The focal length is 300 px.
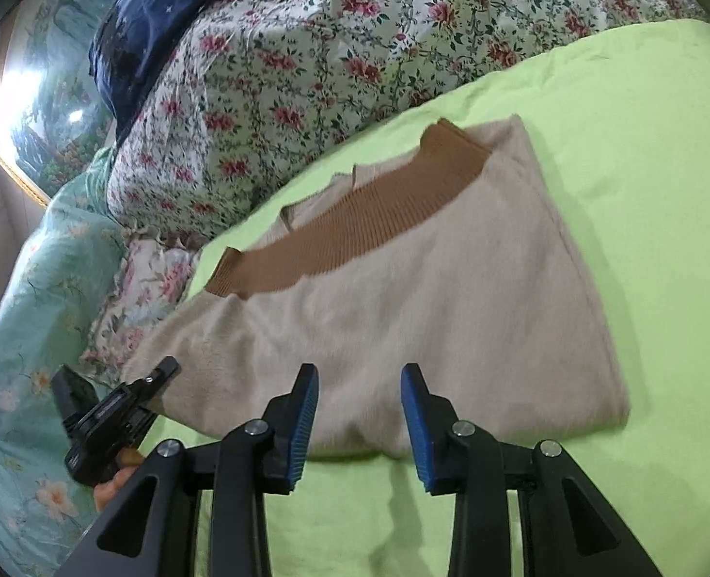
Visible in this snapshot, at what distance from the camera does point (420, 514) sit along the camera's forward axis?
0.471 ft

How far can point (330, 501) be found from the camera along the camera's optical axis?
186 mm

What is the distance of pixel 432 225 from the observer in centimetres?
24.5

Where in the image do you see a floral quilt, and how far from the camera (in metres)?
(274,83), 0.371 metres

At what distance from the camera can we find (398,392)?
183 millimetres

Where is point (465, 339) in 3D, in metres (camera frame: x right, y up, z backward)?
(0.067, -0.031, -0.172)

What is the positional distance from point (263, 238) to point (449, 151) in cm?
30.3

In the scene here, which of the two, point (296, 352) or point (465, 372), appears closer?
point (465, 372)

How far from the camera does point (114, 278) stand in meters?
0.613

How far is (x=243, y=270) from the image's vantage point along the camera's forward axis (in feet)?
1.381

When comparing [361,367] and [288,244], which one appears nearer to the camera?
[361,367]

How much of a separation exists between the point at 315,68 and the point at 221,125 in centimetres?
18.7

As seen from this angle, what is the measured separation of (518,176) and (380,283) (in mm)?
147

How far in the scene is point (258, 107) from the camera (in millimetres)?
405

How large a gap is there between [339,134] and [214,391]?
416 millimetres

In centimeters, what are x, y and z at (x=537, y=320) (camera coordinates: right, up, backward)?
(10.1, -1.7, -14.3)

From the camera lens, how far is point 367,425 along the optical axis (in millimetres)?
179

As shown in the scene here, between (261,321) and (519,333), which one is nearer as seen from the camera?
(519,333)
